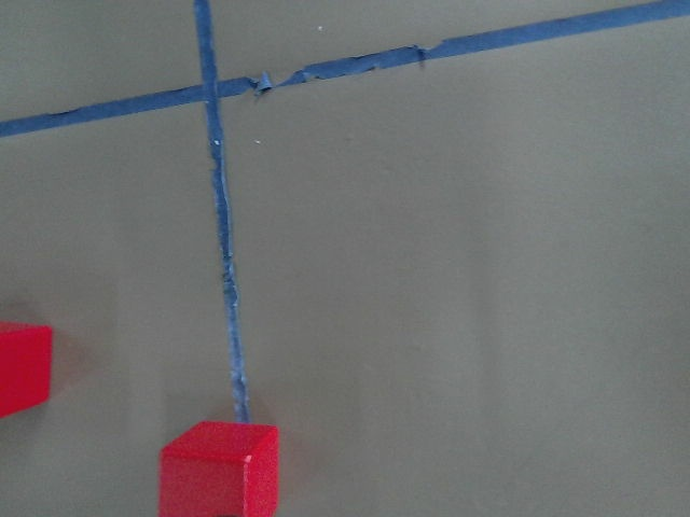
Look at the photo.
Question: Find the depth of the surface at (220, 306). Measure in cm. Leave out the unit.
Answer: 30.3

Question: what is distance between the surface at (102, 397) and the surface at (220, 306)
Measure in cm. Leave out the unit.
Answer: 9.8

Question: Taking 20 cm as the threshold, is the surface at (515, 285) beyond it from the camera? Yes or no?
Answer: yes

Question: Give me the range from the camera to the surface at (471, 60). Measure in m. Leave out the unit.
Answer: 0.280

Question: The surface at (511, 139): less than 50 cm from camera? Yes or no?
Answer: yes

